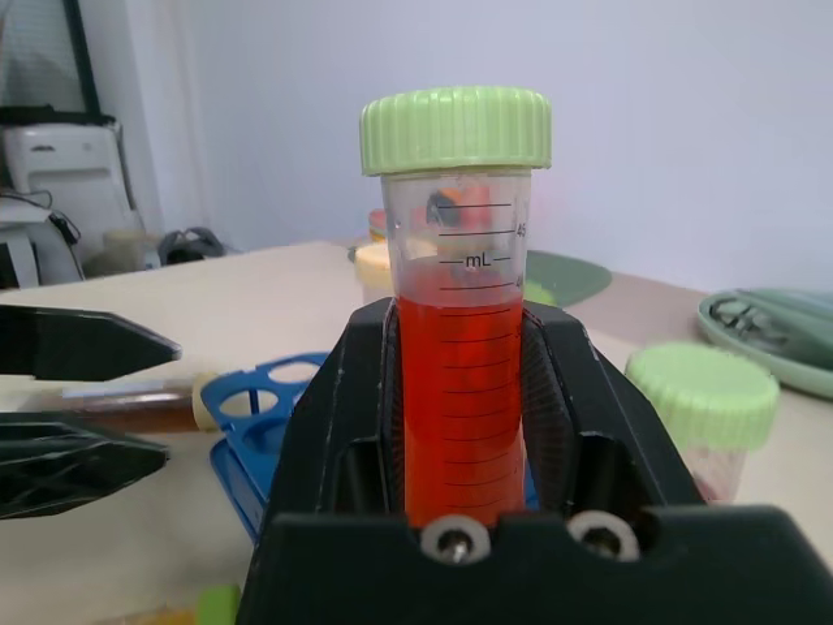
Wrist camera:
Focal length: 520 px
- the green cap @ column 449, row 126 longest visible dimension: 3.0 centimetres
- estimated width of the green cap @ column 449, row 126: 1.1 centimetres
